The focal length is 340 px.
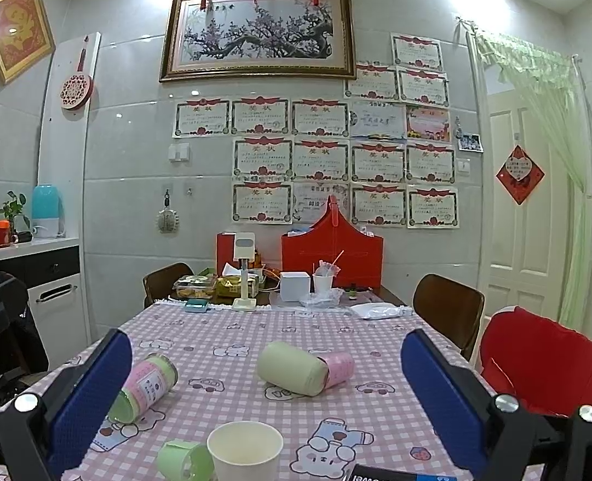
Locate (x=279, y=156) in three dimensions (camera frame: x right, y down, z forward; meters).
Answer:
(-0.071, -0.380, 1.502)

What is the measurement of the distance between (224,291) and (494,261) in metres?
2.056

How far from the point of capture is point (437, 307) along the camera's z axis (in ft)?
3.539

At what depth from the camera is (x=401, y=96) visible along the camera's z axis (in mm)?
1478

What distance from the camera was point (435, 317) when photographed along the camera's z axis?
3.469 feet

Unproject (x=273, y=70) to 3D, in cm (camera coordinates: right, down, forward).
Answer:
(-9.3, -80.4, 145.9)

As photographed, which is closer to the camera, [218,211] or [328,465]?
[328,465]

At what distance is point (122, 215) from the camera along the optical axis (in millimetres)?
1517

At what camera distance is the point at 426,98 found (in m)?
1.478

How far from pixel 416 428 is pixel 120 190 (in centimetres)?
159.9

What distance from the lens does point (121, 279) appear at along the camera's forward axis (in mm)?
1542

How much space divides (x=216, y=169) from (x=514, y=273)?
2108 millimetres

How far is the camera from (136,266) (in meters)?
1.537

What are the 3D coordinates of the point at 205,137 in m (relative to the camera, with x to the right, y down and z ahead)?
(-0.417, -0.484, 1.493)

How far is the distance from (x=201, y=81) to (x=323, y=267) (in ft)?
3.515

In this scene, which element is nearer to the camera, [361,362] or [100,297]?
[361,362]

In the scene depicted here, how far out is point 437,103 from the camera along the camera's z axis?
148.0 cm

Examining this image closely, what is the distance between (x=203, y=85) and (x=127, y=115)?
0.421 m

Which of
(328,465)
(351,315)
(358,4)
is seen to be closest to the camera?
(328,465)

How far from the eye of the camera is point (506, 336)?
2.314ft

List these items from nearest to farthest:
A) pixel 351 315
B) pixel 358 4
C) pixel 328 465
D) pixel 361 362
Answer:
pixel 328 465, pixel 361 362, pixel 351 315, pixel 358 4

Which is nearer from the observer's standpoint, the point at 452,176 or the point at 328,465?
the point at 328,465

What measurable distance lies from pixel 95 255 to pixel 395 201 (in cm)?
151.6
